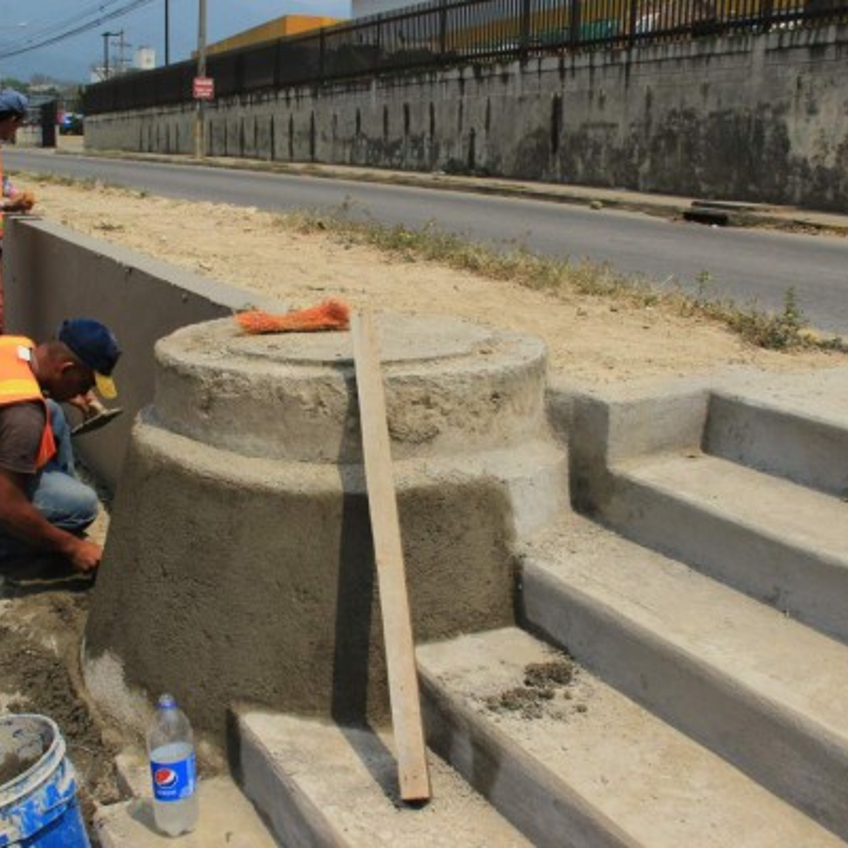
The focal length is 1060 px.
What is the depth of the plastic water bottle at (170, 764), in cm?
284.0
